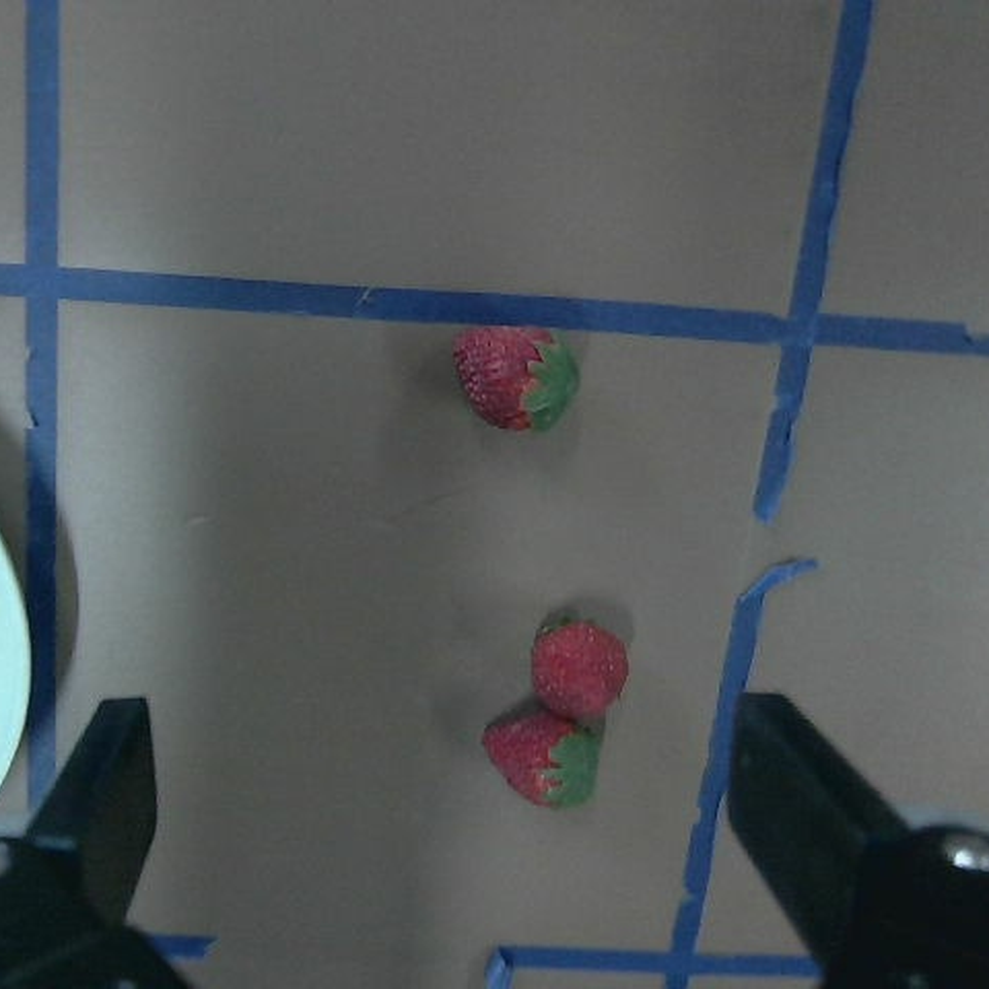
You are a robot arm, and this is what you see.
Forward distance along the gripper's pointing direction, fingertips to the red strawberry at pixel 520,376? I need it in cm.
12.7 cm
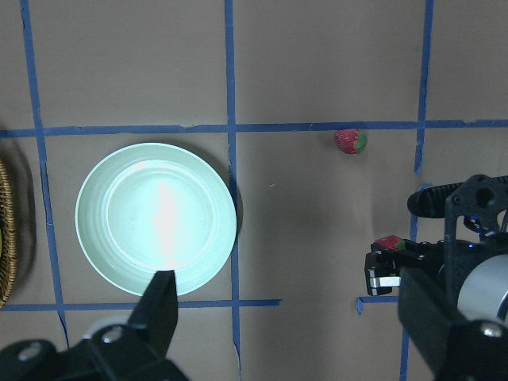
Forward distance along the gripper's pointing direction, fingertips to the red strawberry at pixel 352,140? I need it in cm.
29.2 cm
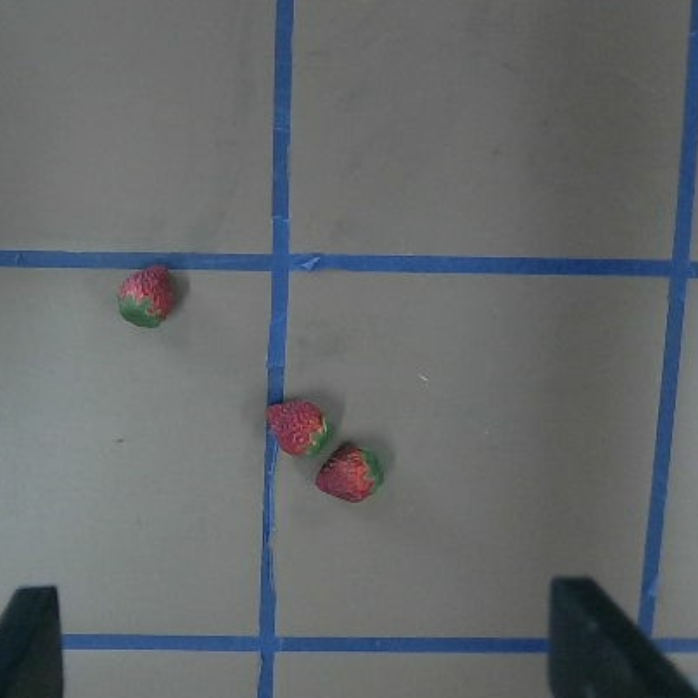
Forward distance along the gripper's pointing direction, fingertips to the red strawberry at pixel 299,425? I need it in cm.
29.2 cm
